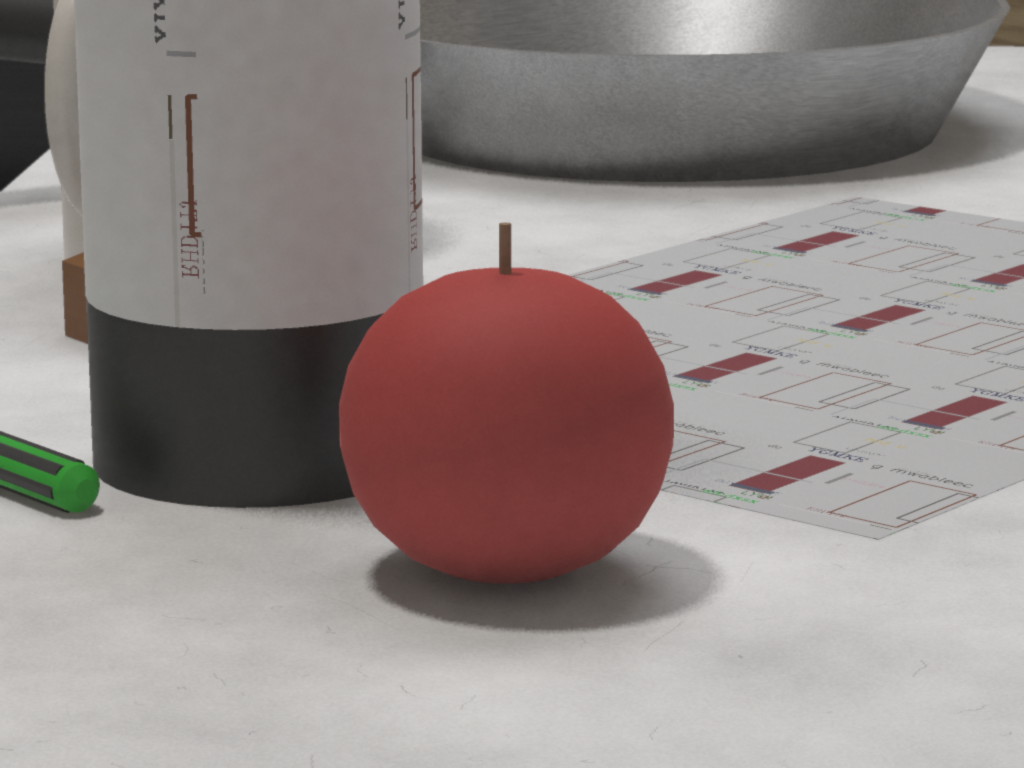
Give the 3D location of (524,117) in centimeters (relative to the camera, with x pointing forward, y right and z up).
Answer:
(106.2, 0.4, 8.6)

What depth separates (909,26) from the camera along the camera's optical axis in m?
1.204

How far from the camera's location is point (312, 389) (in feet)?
2.338

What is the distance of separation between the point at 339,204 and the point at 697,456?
0.353 ft

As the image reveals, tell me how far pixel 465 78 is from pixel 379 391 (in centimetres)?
43.4

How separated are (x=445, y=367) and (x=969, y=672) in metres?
0.116

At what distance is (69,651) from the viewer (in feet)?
2.053

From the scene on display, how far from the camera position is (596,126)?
3.463ft

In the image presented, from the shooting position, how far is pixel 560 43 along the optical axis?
4.090 feet

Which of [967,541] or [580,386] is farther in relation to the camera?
[967,541]

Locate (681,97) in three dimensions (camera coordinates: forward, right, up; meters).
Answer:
(1.044, 0.054, 0.091)

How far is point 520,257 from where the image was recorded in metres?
0.959

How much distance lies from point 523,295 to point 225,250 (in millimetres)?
86

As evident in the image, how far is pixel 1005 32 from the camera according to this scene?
4840mm

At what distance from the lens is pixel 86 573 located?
2.205 ft

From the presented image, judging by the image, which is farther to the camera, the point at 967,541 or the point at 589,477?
the point at 967,541

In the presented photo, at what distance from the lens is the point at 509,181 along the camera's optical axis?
3.511 ft

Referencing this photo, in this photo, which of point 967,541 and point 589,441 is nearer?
point 589,441

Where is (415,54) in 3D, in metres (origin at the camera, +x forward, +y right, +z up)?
(0.721, -0.021, 0.072)

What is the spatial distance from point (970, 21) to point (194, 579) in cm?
57.3

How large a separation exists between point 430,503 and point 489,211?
0.393 m
